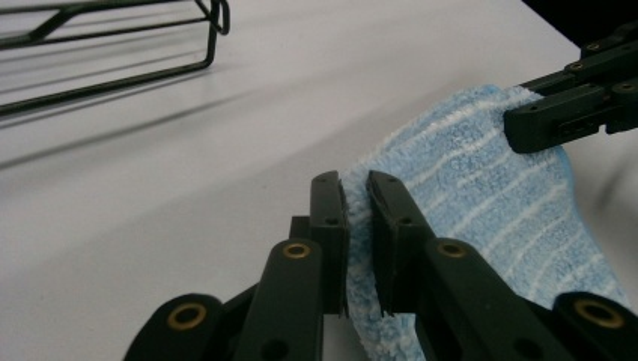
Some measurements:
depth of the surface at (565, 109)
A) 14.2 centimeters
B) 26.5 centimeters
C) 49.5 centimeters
A
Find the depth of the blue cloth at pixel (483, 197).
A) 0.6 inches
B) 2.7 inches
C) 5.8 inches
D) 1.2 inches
C
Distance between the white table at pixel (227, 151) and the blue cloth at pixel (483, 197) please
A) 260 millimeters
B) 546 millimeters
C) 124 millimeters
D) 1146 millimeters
C
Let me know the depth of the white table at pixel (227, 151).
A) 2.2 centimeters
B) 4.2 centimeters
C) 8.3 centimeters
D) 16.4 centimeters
D
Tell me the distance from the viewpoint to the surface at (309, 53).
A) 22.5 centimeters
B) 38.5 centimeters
A
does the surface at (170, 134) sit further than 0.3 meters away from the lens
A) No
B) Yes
A
